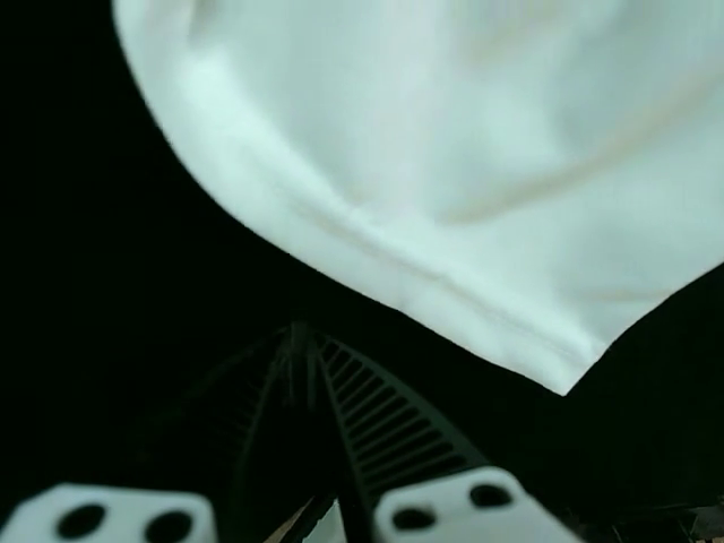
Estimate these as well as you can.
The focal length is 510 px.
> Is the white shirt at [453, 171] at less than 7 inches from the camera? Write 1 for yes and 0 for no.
1
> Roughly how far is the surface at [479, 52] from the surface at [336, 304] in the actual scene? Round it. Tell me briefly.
Somewhere around 3 inches.
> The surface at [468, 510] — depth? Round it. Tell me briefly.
Roughly 3 inches from the viewpoint.
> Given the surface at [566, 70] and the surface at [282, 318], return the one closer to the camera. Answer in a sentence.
The nearer one is the surface at [566, 70].
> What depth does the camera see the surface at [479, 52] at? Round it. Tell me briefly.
About 5 inches.
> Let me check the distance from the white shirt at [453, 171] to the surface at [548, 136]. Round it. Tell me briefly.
Approximately 1 inch.
